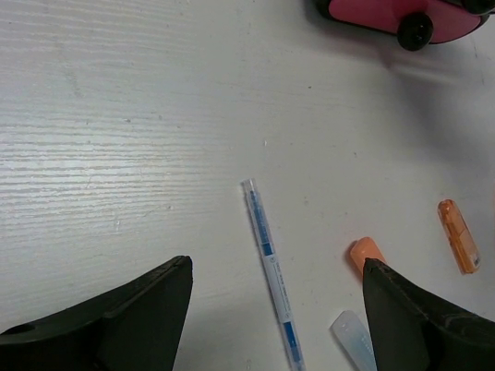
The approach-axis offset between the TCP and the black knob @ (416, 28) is 244 mm.
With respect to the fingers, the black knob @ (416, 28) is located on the right.
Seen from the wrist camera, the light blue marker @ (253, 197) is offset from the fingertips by 19 mm to the left.
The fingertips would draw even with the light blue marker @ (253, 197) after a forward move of 88 mm.
